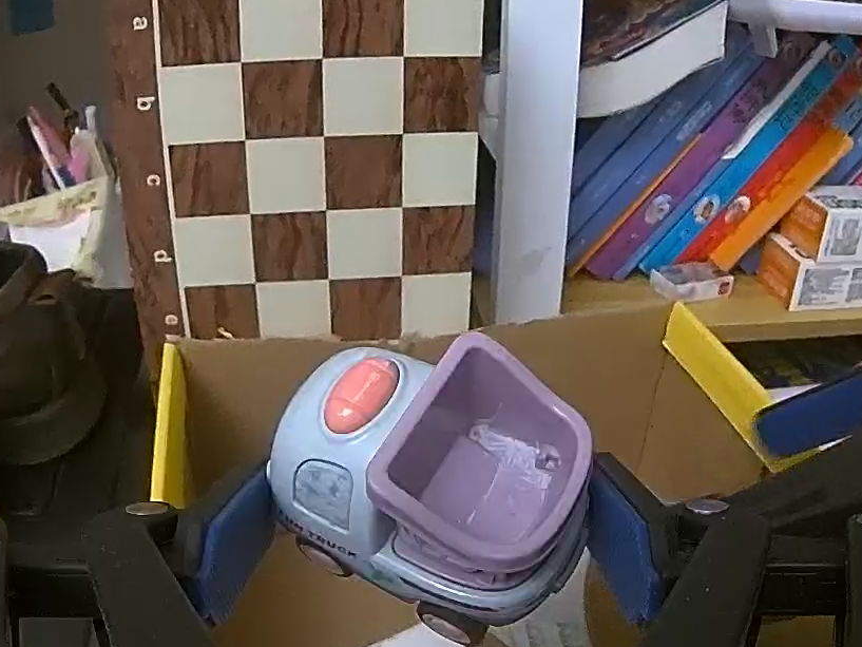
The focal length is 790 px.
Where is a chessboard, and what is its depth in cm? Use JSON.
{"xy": [292, 68], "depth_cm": 28.9}
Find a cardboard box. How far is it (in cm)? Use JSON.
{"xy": [802, 282], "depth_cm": 51.8}
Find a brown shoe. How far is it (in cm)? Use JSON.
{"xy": [46, 354], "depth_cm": 32.8}
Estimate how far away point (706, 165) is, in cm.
53.3
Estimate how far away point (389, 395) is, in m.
0.126
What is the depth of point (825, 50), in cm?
50.6
